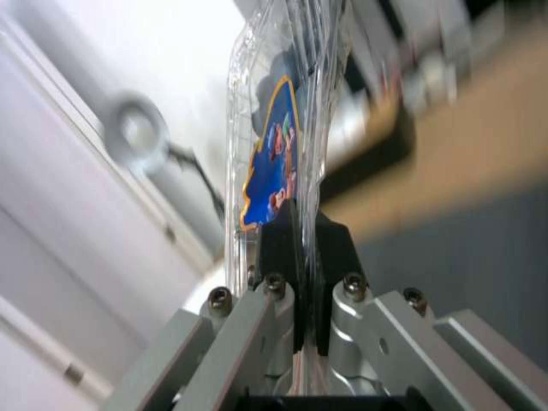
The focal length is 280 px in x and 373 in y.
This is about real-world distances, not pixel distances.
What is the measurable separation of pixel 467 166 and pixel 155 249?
3.045 feet

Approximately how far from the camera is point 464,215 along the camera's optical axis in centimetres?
33.3

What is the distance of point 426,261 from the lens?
335 millimetres

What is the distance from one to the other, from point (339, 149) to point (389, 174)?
0.320ft

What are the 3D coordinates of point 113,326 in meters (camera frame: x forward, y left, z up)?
(1.041, 0.610, -0.337)

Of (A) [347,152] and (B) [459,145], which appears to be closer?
(B) [459,145]

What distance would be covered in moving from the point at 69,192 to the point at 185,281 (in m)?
0.451

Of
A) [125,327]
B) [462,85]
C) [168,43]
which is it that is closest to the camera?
[462,85]

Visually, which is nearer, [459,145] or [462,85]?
[459,145]

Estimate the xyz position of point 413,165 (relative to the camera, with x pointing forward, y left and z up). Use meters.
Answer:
(0.463, -0.237, 0.054)

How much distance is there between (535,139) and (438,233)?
0.135 m

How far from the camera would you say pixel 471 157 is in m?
0.379

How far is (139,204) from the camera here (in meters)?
0.957

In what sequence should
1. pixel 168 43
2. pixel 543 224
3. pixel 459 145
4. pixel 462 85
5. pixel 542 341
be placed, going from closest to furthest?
pixel 542 341 → pixel 543 224 → pixel 459 145 → pixel 462 85 → pixel 168 43

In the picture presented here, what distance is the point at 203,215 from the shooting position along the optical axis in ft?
3.756

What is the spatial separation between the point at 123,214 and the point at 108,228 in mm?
69

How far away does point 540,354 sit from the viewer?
21.2 cm

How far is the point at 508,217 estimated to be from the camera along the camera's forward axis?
292 millimetres

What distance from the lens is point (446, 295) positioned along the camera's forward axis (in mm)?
293

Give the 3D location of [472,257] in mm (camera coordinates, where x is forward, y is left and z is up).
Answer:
(295, -216, -40)

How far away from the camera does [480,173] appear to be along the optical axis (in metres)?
0.351
